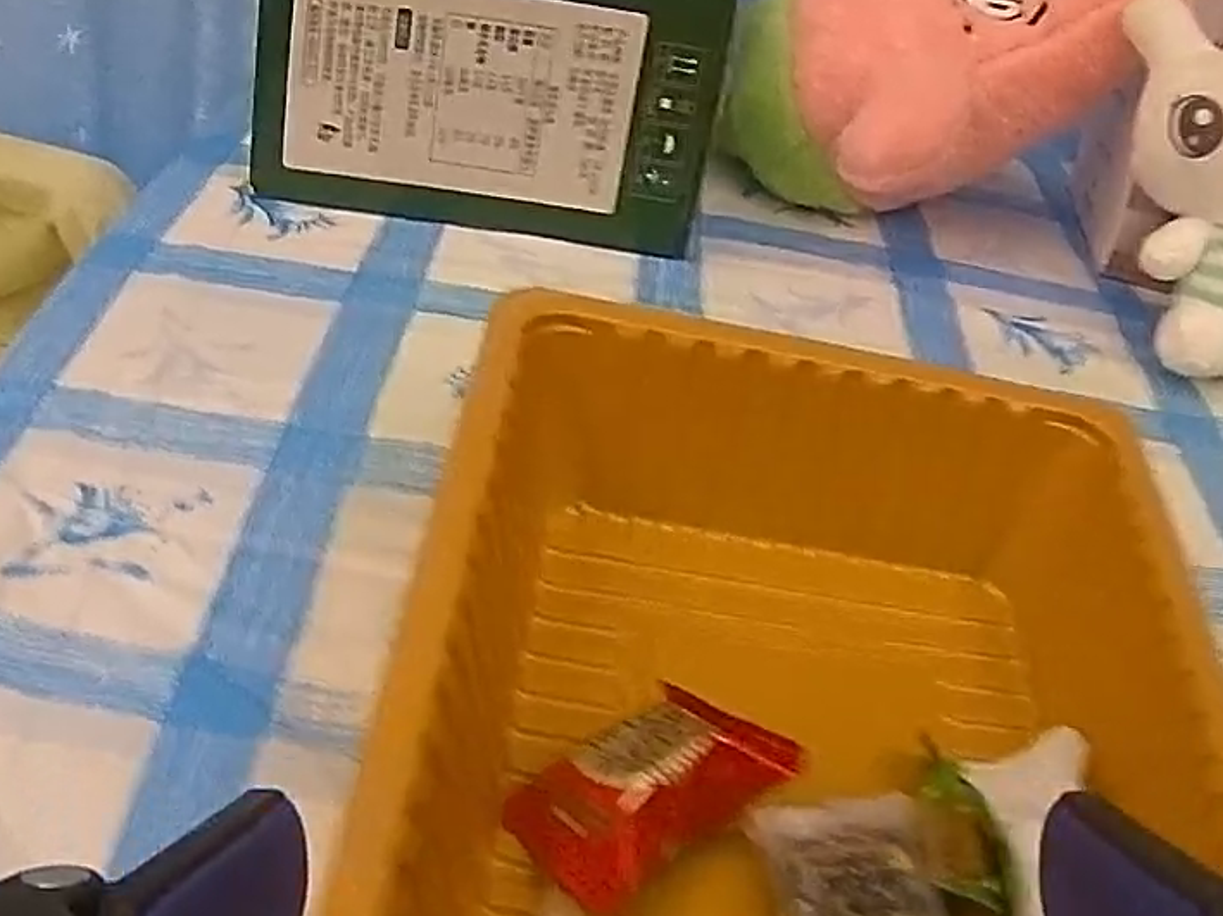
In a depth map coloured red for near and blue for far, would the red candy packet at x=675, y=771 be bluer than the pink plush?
no

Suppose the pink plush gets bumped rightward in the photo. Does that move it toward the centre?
no

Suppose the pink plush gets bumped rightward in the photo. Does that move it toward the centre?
no

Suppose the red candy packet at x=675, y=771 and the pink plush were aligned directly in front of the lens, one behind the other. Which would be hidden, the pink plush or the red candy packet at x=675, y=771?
the pink plush

